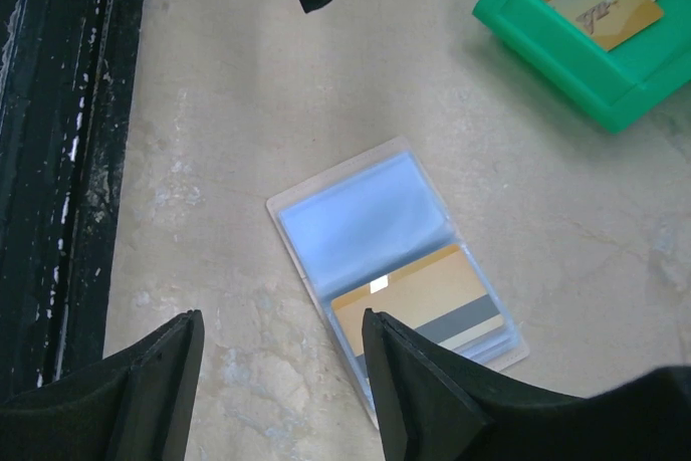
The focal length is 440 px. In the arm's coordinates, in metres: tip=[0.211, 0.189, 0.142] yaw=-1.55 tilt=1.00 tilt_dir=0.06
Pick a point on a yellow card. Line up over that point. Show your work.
Yellow card: at (603, 7)
Going straight down, the gripper lands at: (295, 336)
Error right in the image ≈ 0.224 m
Error up in the image ≈ 0.223 m
Image right, in the arm's axes = (cos(yaw), sin(yaw)) = (cos(-1.55), sin(-1.55)) = (0.021, -1.000)
Image up, in the arm's axes = (-sin(yaw), cos(yaw)) = (1.000, 0.021)
Move = error right * image right + error up * image up = 0.224 * (0.021, -1.000) + 0.223 * (1.000, 0.021) = (0.228, -0.219) m
New position = tip + move = (0.211, 0.189) + (0.228, -0.219) = (0.439, -0.030) m
Distance to move = sqrt(0.228^2 + (-0.219)^2) = 0.316 m
Lined up already (within 0.02 m)? 0.316 >= 0.02, so no
